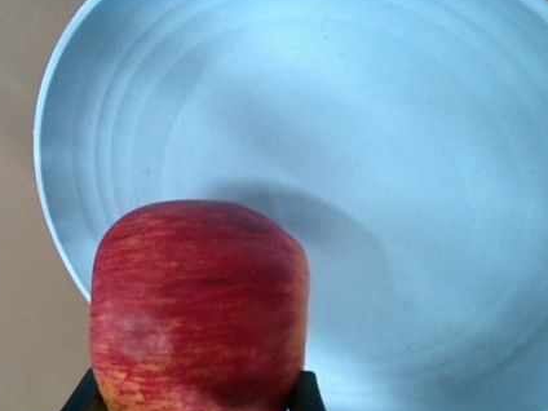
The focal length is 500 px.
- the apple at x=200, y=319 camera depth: 12.4 cm.
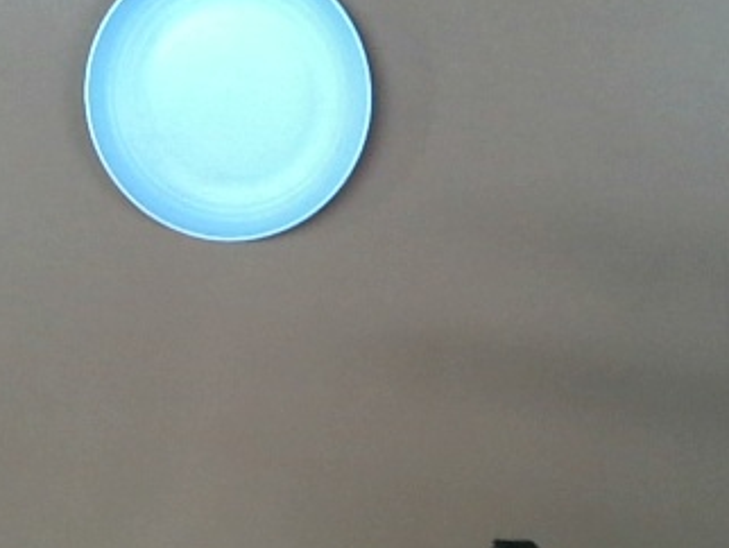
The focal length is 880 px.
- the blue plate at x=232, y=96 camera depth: 61.3 cm.
